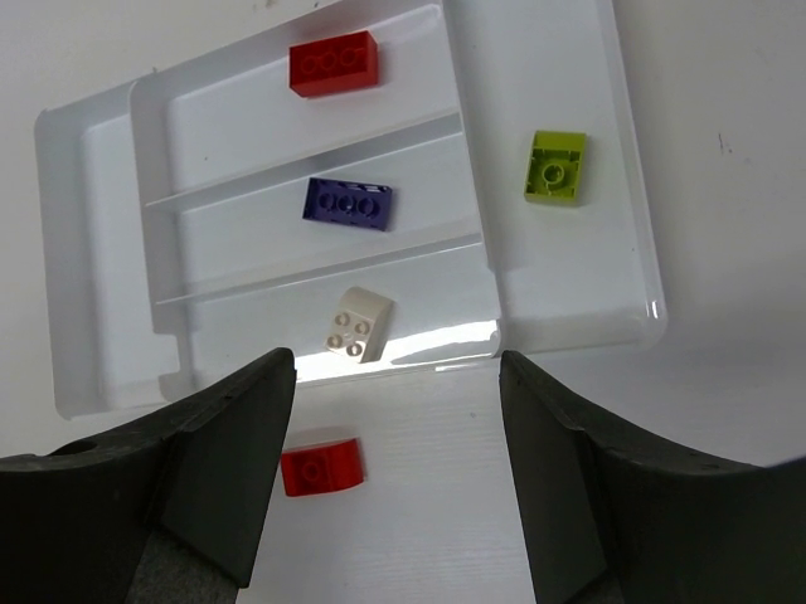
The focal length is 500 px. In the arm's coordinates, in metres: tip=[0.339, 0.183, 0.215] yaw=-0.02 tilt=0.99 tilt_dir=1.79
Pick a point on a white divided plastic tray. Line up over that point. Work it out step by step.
White divided plastic tray: at (102, 251)
Where the gripper would land: (505, 347)
Offset right in the picture ≈ -0.361 m
Offset up in the picture ≈ 0.083 m
Picture right, in the arm's axes = (cos(yaw), sin(yaw)) = (cos(-0.02), sin(-0.02)) = (1.000, -0.020)
Picture up, in the arm's axes = (-sin(yaw), cos(yaw)) = (0.020, 1.000)
Move = offset right × picture right + offset up × picture up = -0.361 × (1.000, -0.020) + 0.083 × (0.020, 1.000) = (-0.359, 0.090) m
Target = tip + move = (0.339, 0.183) + (-0.359, 0.090) = (-0.020, 0.273) m
Distance to move = √((-0.359)² + 0.090²) = 0.370 m
Lined up to begin with (within 0.02 m)? 0.370 ≥ 0.02, so no
